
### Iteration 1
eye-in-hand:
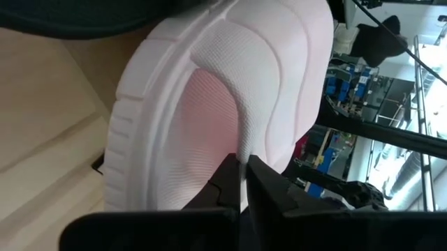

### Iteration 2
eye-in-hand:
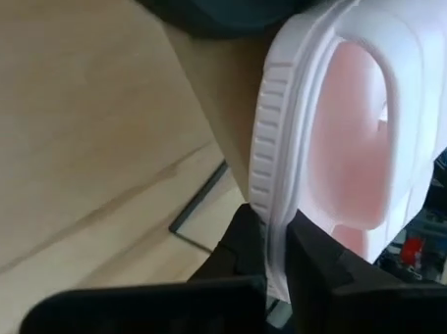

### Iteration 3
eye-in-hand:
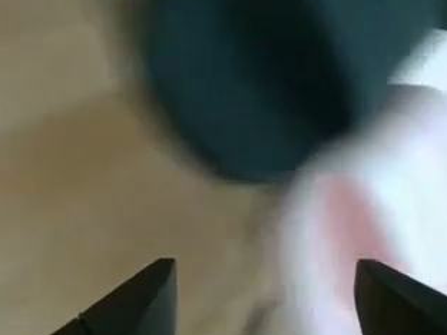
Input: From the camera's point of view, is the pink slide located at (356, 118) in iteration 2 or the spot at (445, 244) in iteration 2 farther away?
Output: the spot at (445, 244) in iteration 2
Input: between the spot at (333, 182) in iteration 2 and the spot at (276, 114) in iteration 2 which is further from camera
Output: the spot at (333, 182) in iteration 2
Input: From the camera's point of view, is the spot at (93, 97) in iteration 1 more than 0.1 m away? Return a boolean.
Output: true
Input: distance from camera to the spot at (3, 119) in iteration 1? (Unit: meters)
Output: 0.188 m
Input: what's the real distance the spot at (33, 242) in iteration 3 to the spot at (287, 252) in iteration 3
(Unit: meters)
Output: 0.163 m
